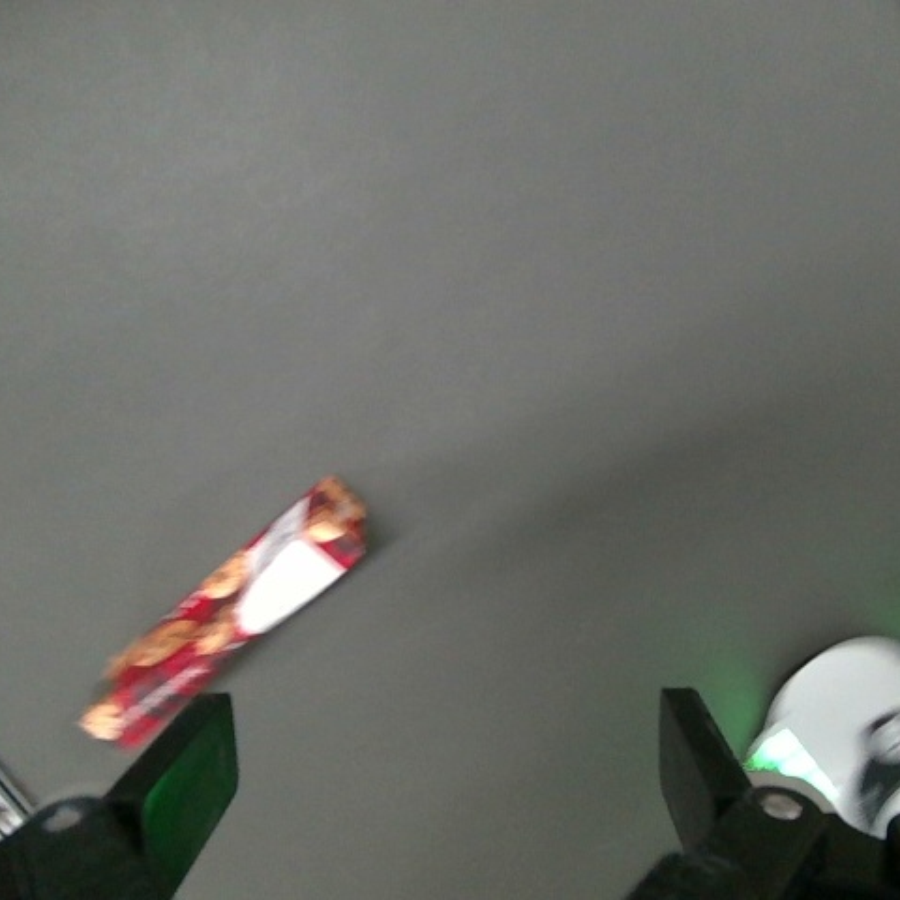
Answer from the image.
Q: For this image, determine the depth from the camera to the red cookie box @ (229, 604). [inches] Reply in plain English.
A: That's 21.5 inches.
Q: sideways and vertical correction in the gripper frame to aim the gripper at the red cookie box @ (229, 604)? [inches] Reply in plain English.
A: Move 7.3 inches left and 4.7 inches down.
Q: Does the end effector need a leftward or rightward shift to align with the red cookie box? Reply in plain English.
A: Left!
